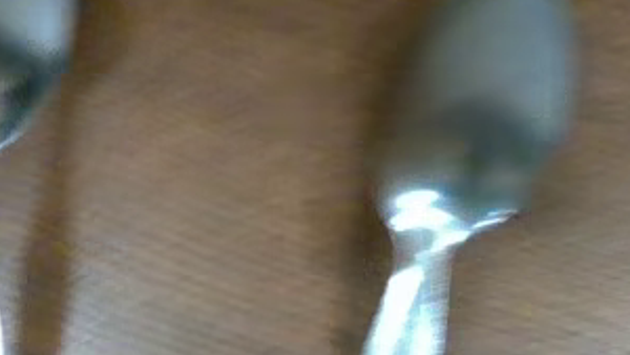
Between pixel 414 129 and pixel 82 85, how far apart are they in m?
0.06

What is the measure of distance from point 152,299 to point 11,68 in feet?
0.15

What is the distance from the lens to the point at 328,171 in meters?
0.12

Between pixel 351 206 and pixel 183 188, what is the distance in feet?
0.10

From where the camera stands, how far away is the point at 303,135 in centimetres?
12.2

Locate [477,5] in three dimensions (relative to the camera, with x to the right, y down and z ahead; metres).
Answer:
(0.026, -0.028, 0.111)

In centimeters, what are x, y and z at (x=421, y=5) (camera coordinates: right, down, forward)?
(1.8, -2.8, 11.4)

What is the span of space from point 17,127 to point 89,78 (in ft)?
0.05

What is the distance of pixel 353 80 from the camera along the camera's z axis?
0.12 meters

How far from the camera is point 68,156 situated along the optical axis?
131 millimetres

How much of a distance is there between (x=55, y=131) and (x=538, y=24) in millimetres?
86

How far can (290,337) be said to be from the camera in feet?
0.43

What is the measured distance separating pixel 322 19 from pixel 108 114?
4.2 cm

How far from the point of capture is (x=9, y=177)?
13.4 cm

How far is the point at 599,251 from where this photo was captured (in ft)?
0.38

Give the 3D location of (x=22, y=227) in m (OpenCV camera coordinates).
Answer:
(-0.055, 0.010, 0.135)

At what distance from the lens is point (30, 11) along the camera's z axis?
12.0 cm

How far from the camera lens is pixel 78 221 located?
5.23 inches

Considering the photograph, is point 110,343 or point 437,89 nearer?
point 437,89

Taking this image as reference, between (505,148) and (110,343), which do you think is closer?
(505,148)

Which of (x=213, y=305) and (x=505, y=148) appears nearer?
(x=505, y=148)
